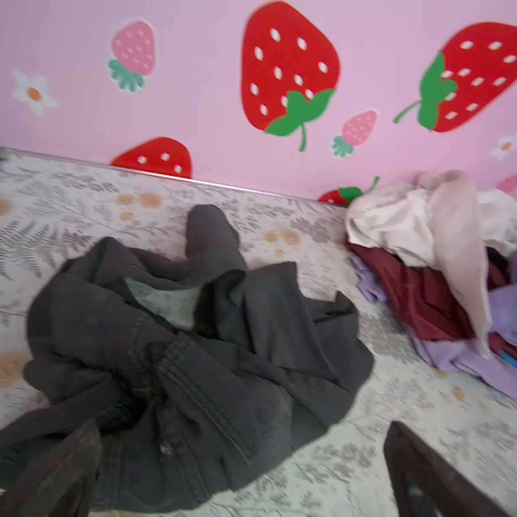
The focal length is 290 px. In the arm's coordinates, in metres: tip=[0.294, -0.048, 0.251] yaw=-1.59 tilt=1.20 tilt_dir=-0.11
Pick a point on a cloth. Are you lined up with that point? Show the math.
Cloth: at (200, 357)
Where the gripper would land, going straight down: (193, 496)
Error right in the image ~ -0.008 m (measured parallel to the ground, though from here the point appears right of the landing spot)
Error up in the image ~ 0.071 m
Image right, in the arm's axes = (cos(yaw), sin(yaw)) = (cos(-1.59), sin(-1.59)) = (-0.019, -1.000)
Image up, in the arm's axes = (-sin(yaw), cos(yaw)) = (1.000, -0.019)
Move = error right * image right + error up * image up = -0.008 * (-0.019, -1.000) + 0.071 * (1.000, -0.019) = (0.071, 0.007) m
New position = tip + move = (0.294, -0.048) + (0.071, 0.007) = (0.365, -0.041) m
Distance to move = sqrt(0.071**2 + 0.007**2) = 0.071 m
Lined up (within 0.02 m)? 0.071 >= 0.02, so no
